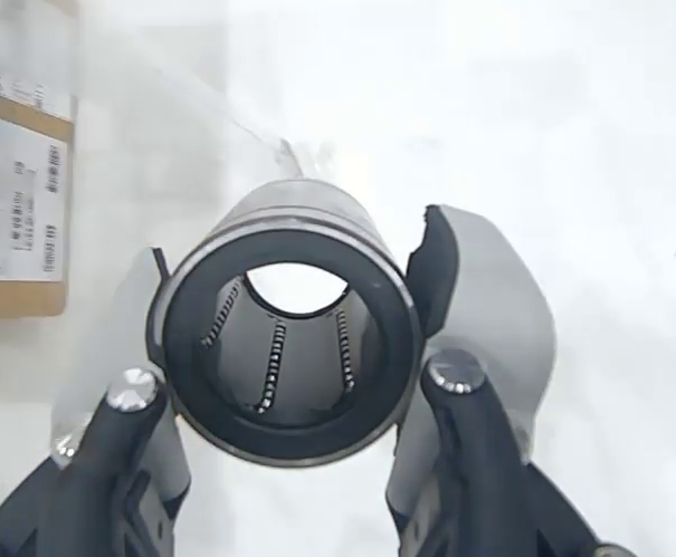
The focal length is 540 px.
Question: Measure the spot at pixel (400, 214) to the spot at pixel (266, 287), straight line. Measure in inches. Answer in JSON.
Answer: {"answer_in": 3.8}

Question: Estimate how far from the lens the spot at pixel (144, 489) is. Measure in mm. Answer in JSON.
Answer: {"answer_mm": 81}

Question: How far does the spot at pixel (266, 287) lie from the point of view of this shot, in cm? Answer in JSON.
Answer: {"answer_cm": 33.7}

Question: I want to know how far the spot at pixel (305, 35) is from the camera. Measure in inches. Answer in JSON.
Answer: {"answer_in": 13.2}

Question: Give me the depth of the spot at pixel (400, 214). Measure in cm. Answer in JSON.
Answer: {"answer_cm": 32.3}

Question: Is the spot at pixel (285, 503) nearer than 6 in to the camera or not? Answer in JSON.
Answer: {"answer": false}

